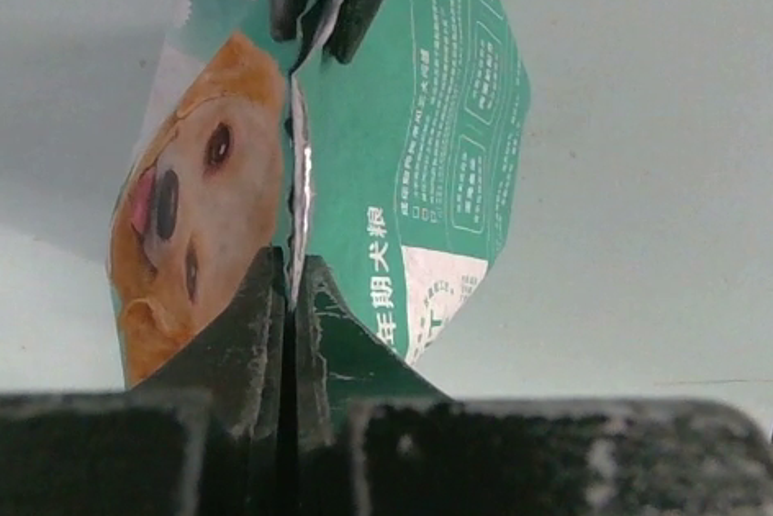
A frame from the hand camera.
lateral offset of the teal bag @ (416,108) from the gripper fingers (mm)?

From here, 35mm right.

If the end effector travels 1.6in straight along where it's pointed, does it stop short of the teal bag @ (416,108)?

yes

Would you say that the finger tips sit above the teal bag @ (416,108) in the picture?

No.

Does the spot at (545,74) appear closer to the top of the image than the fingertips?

Yes.

